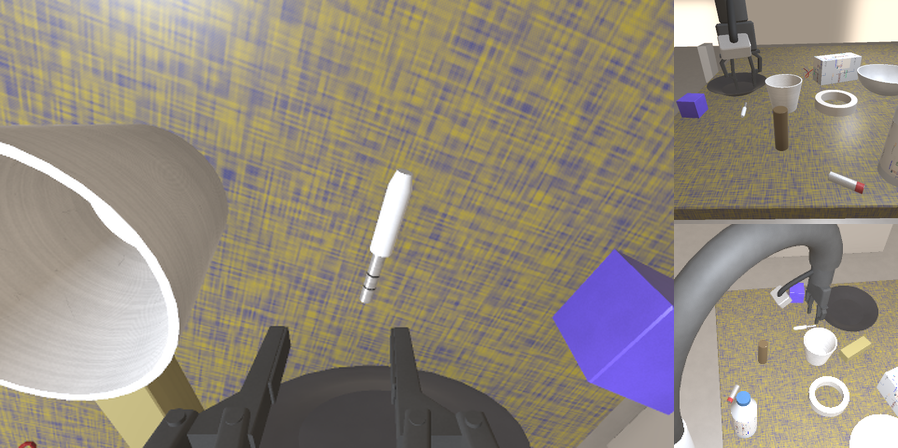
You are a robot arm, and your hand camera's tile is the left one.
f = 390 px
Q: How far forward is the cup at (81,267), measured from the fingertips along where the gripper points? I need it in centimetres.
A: Roughly 3.6 centimetres.
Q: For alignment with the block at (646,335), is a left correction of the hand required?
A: No.
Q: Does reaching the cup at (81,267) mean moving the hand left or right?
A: Left.
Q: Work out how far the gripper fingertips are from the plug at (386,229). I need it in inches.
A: Roughly 2.1 inches.
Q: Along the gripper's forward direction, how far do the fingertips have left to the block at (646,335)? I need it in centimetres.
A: Roughly 0.8 centimetres.
